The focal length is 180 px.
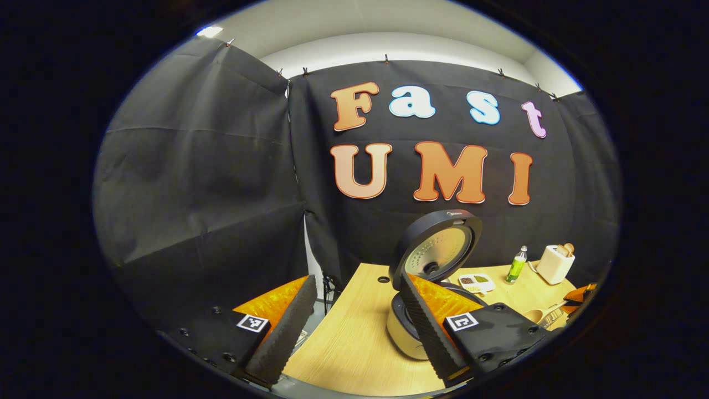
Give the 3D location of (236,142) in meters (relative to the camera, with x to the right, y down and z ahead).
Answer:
(-0.492, -0.281, 0.575)

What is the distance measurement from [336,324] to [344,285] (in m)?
0.775

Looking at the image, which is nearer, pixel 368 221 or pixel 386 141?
pixel 386 141

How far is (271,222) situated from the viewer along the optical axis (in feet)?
2.483

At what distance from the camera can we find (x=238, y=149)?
589 millimetres

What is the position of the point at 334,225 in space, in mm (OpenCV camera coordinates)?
(-127, 167, 1101)

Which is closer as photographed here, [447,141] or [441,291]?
[441,291]

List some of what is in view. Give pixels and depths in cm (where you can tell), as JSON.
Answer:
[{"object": "rice cooker", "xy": [404, 331], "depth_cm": 27.0}, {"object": "table", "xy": [354, 338]}]

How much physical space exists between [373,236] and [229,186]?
748 mm

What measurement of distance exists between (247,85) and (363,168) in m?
0.807

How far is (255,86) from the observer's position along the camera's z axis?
24.98 inches

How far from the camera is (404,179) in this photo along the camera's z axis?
2.677 feet

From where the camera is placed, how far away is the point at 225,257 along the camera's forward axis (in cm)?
48.4

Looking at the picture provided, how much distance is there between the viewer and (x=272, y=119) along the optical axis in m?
0.809

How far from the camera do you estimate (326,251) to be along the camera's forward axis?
3.640 ft

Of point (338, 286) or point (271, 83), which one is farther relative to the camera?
point (338, 286)

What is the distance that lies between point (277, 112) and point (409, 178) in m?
0.859

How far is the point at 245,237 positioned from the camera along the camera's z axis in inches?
23.40
